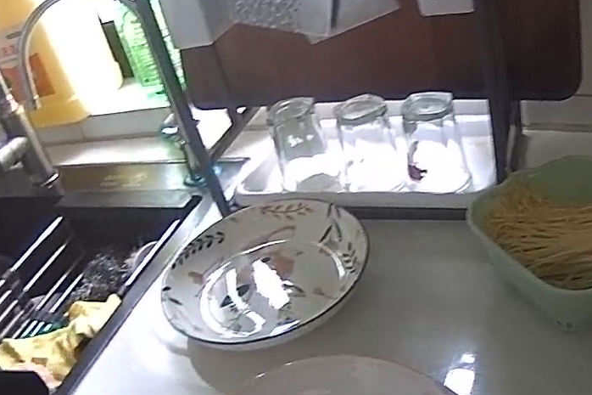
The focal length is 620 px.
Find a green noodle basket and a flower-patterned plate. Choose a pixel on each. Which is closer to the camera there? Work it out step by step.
Green noodle basket: pixel (567, 180), depth ≈ 48.4 cm
Flower-patterned plate: pixel (261, 276), depth ≈ 55.5 cm
Comparison: 48.4 < 55.5
Answer: green noodle basket
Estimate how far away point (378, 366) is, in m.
0.394
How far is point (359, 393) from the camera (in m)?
0.399
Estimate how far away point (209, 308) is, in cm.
53.6
